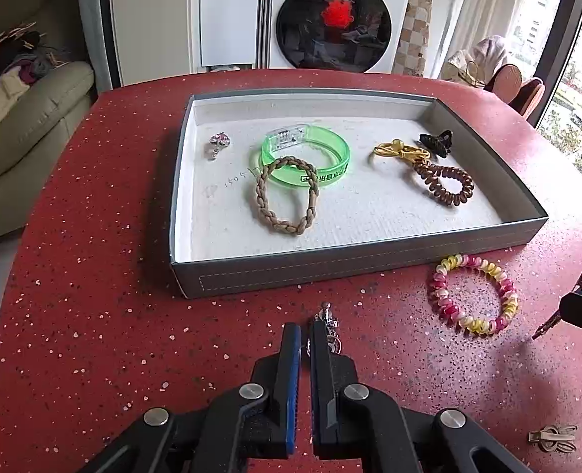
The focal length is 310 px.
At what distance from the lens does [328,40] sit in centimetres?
109.0

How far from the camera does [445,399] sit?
0.451 feet

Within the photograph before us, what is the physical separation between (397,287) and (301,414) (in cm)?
9.9

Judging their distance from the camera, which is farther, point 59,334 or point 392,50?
point 392,50

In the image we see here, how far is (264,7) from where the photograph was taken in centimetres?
82.0

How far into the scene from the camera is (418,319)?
0.17m

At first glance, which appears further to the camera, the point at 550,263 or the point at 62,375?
the point at 550,263

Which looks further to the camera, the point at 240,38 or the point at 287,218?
the point at 240,38

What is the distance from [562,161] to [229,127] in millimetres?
527

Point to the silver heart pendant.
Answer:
(328, 328)

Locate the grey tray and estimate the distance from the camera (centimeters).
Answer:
(351, 261), 17.1 centimeters

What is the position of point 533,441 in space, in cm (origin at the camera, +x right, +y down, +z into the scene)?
(14.8, 12.5, 11.1)

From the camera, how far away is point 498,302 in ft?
0.59

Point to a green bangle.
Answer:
(307,156)

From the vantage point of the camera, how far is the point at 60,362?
0.448 feet

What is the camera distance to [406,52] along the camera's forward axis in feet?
3.92

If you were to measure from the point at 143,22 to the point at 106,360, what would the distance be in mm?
1001

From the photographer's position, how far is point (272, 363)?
9.0 centimetres

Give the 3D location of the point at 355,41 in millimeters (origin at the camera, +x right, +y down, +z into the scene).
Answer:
(262, -838, 1099)
